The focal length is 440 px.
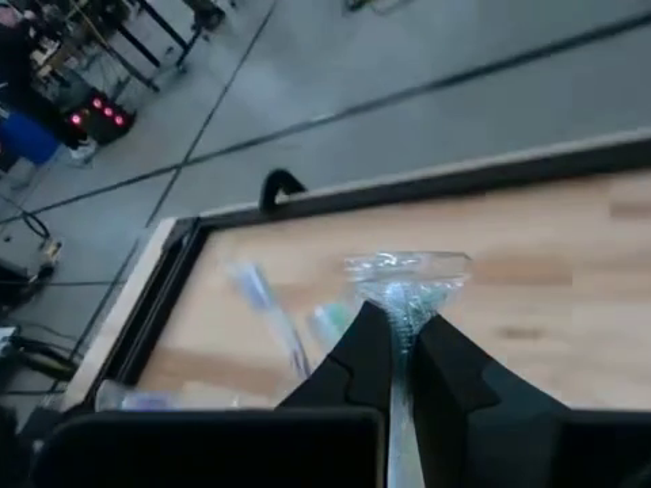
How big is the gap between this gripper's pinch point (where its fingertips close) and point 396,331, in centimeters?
1.9

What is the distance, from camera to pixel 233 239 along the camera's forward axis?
2.148 feet

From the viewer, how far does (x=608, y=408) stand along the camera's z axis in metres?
0.27

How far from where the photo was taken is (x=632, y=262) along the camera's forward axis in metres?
0.31

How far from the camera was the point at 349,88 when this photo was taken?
8.345 feet

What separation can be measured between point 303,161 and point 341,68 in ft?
2.54

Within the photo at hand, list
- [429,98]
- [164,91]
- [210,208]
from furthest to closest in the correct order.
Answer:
[164,91], [210,208], [429,98]

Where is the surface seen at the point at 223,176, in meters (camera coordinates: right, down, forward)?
(-0.642, -0.425, 2.831)

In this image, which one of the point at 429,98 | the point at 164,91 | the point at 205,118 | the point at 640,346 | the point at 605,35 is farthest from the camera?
the point at 164,91

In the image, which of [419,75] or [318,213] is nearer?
[318,213]

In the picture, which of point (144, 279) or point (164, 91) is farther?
point (164, 91)

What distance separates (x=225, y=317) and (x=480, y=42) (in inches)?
79.73

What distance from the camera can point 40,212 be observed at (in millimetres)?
4759

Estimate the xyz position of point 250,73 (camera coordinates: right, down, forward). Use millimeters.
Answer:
(-597, -1363, 3562)

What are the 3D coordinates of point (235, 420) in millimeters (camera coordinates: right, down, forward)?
(-7, 14, 35)

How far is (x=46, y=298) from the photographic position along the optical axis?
3.35 metres

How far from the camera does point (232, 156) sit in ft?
9.57

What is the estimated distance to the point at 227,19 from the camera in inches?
189.49

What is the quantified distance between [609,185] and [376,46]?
254.7cm

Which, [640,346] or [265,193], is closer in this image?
[640,346]

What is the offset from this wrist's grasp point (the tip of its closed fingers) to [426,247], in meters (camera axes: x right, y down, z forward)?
(0.083, -0.015, 0.325)

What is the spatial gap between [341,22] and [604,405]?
3.31 meters

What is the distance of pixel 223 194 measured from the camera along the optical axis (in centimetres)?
270.5

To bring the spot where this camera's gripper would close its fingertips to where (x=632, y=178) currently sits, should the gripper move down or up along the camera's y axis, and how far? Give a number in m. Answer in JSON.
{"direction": "up", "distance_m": 0.073}

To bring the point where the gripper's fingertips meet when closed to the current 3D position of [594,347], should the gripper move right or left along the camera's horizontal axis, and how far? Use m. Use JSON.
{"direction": "right", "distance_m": 0.171}

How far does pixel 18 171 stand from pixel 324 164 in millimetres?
5256

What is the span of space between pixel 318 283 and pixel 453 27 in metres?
2.24
